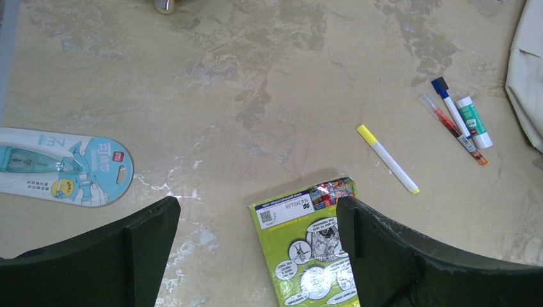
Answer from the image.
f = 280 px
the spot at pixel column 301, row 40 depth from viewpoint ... 39.4cm
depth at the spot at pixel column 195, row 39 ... 36.6cm
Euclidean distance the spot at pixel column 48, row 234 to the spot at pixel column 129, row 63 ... 21.9cm
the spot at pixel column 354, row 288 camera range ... 32.4cm
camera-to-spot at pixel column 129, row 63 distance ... 34.6cm
